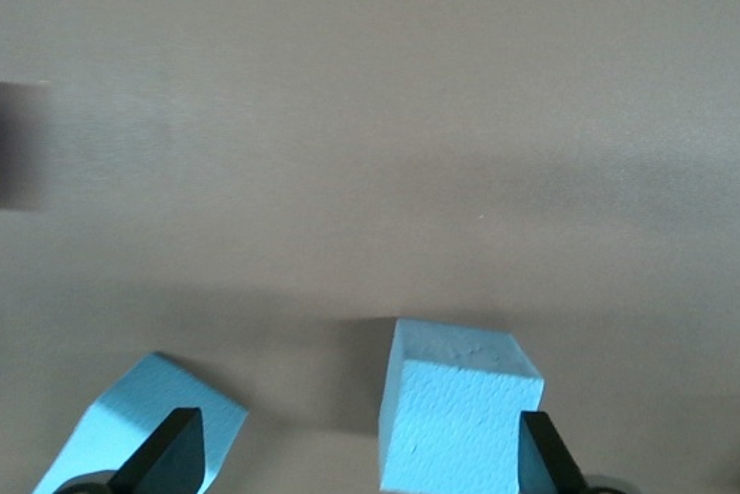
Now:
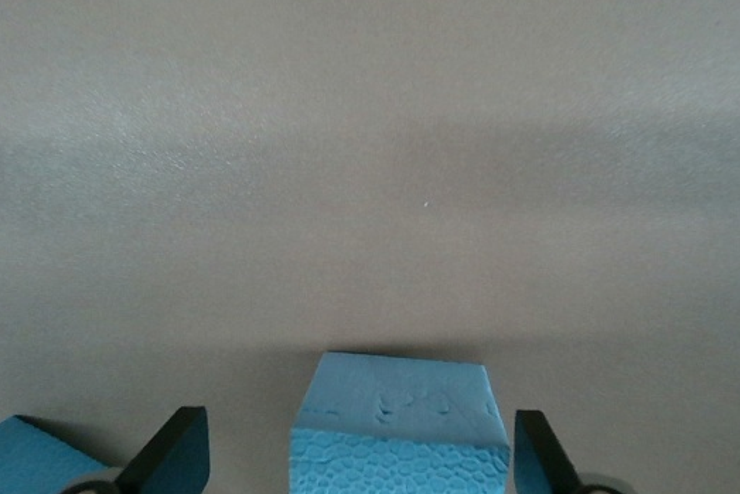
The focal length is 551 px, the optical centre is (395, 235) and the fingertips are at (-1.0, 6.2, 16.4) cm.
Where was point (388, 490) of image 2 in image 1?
[464, 403]
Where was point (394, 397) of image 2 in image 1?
[459, 347]
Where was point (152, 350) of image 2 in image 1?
[268, 308]
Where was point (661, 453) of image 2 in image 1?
[627, 405]
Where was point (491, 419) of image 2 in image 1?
[527, 365]
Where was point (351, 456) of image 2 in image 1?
[443, 379]
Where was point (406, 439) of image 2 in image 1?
[479, 370]
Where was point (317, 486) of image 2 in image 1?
[418, 398]
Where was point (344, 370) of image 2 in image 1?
[417, 329]
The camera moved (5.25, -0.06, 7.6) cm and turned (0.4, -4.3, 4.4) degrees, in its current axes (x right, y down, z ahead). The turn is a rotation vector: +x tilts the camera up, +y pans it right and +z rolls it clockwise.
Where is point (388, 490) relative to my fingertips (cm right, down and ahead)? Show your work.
In image 1: (464, 403)
Lens distortion: small
Corrected for the turn = (464, 403) rotated by (-0.4, 4.3, -4.4) degrees = (520, 402)
Shift in x = 520 - 388 = 132 px
Pixels from centre = 520 - 395 = 125 px
Depth = (focal length * move right - pixels from centre * move ahead) / shift = (551 * 5.25 - 125 * 7.6) / 132 = (2892.75 - 950) / 132 = 1942.75 / 132 = 14.7 cm
Right of the camera = (x - centre x) * depth / focal length = (388 - 395) * 14.7 / 551 = -0.2 cm
Down from the camera = (y - centre y) * depth / focal length = (490 - 235) * 14.7 / 551 = 6.8 cm
Offset = (right, down, depth) - fingertips = (-0.2, 6.8, 14.7) - (-1.0, 6.2, 16.4) = (0.8, 0.6, -1.7) cm
Would closing now pinch that exact spot? yes
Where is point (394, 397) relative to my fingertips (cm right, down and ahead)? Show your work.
In image 1: (459, 347)
Lens distortion: small
Corrected for the turn = (459, 347) rotated by (-0.4, 4.3, -4.4) degrees = (510, 345)
Shift in x = 510 - 394 = 116 px
Pixels from centre = 510 - 395 = 115 px
Depth = (focal length * move right - pixels from centre * move ahead) / shift = (551 * 5.25 - 115 * 7.6) / 116 = (2892.75 - 874) / 116 = 2018.75 / 116 = 17.4 cm
Right of the camera = (x - centre x) * depth / focal length = (394 - 395) * 17.4 / 551 = 0.0 cm
Down from the camera = (y - centre y) * depth / focal length = (397 - 235) * 17.4 / 551 = 5.1 cm
Offset = (right, down, depth) - fingertips = (0.0, 5.1, 17.4) - (-1.0, 6.2, 16.4) = (1.0, -1.1, 1.0) cm
Would closing now pinch that exact spot? maybe
